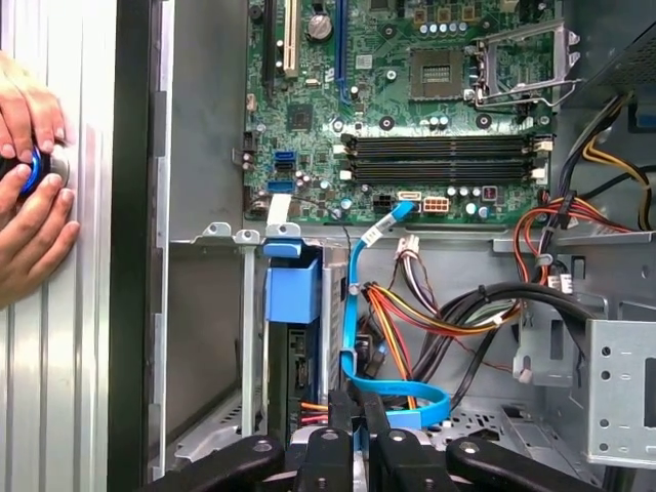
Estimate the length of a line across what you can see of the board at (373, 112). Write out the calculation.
Actual size ≈ 24.2 cm
Edge pixels: (247, 112), (551, 112)
Size in the image = 551 - 247 = 304 px
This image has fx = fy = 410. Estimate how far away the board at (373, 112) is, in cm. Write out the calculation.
Depth = focal length * actual size / size in the image = 410 * 24.2 / 304 = 32.6 cm
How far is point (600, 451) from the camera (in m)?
0.168
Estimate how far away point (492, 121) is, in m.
0.313
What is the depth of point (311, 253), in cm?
20.3
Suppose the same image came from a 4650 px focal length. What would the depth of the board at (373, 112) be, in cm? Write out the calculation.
Depth = focal length * actual size / size in the image = 4650 * 24.2 / 304 = 370.2 cm
